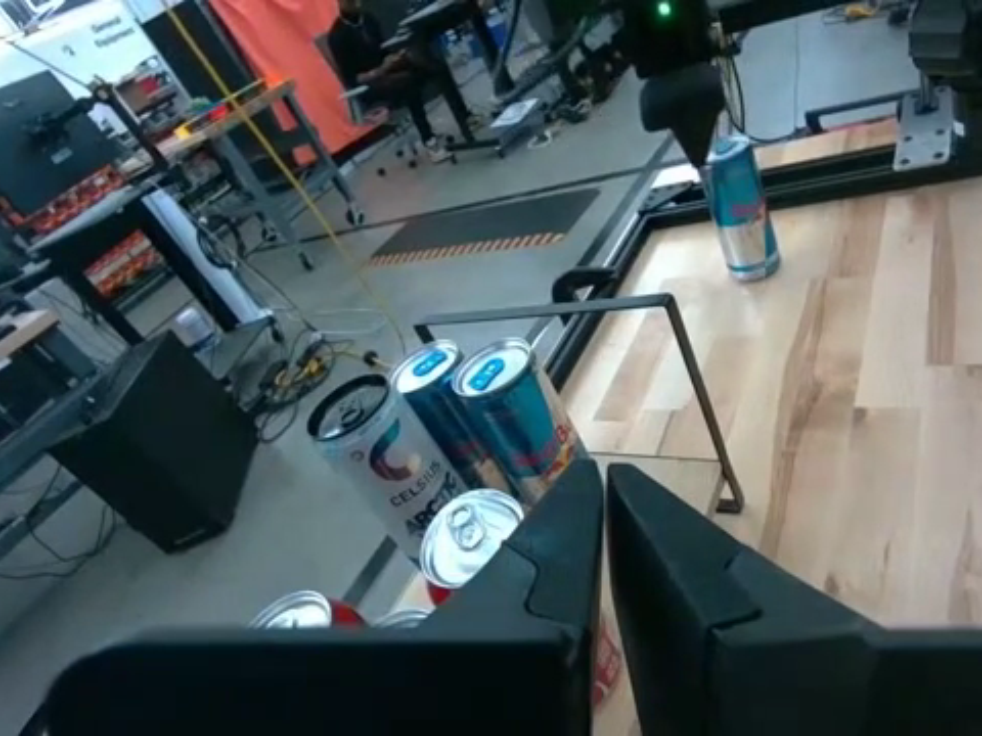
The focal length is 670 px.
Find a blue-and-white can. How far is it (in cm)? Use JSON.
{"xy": [733, 185], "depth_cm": 60.2}
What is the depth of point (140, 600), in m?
2.151
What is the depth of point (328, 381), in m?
2.858
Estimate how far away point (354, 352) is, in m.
2.952
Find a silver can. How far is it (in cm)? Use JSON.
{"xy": [379, 448], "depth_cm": 36.5}
